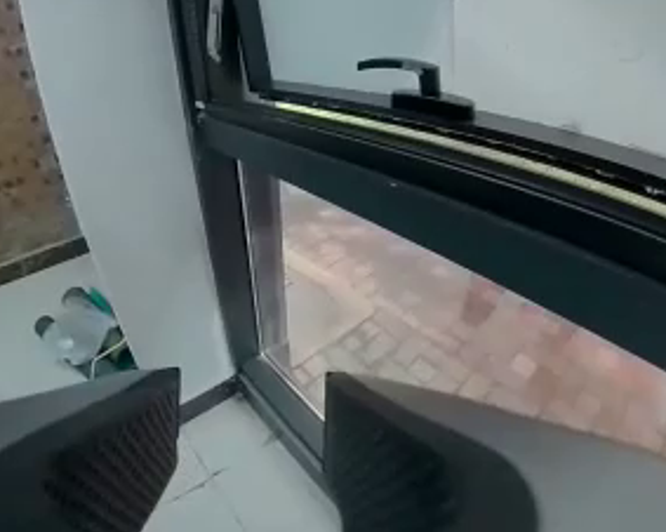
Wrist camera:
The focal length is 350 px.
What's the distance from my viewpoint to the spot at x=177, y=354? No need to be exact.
about 0.88 m
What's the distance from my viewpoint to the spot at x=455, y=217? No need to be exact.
about 0.31 m
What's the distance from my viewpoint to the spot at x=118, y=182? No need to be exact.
about 0.57 m
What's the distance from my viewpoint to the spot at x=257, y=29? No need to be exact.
about 0.53 m
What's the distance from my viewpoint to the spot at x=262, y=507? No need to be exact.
about 0.84 m
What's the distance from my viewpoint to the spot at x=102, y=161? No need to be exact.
about 0.53 m
